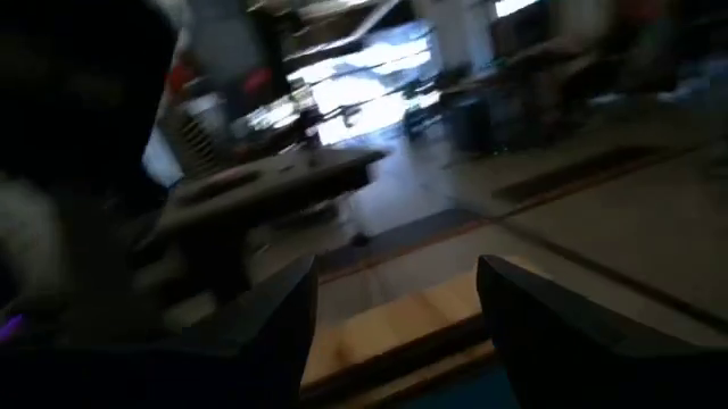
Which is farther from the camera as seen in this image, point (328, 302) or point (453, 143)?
point (453, 143)

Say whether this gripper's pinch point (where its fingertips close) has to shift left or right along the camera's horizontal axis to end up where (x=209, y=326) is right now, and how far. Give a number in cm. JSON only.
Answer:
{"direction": "left", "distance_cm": 3.8}

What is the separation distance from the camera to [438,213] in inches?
108.78

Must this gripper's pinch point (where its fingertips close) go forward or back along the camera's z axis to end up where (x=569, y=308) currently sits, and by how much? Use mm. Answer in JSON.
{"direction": "back", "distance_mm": 38}

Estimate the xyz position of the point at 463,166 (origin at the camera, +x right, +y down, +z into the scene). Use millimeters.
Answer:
(966, -403, 3700)

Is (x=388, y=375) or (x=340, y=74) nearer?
(x=388, y=375)

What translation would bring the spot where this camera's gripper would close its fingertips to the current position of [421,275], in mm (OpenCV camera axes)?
(288, 357, 1918)

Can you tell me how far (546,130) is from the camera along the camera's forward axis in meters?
3.826

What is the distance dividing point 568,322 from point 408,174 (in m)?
3.896

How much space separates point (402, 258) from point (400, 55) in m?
2.956

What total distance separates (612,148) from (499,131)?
1151mm

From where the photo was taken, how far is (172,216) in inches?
24.74

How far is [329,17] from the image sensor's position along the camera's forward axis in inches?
164.92

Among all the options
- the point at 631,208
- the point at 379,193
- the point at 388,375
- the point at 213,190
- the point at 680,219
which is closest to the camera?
the point at 388,375

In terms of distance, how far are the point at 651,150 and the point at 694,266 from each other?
5.491 feet

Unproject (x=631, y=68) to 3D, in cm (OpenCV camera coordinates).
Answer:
(258.2, -134.7, 357.3)

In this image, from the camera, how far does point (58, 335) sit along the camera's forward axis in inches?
9.54

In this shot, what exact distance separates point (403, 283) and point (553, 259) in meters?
0.773

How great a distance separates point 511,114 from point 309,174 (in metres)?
3.782

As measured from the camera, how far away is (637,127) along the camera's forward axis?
3438 millimetres

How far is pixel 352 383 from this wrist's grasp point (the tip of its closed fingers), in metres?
0.277

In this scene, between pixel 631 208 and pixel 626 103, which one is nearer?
pixel 631 208

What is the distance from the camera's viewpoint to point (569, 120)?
3833 mm

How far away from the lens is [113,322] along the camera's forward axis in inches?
9.97

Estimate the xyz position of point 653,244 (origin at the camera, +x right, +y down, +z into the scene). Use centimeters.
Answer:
(138.7, 18.4, 177.5)

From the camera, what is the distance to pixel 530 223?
2296mm

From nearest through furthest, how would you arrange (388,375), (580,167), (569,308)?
(569,308)
(388,375)
(580,167)
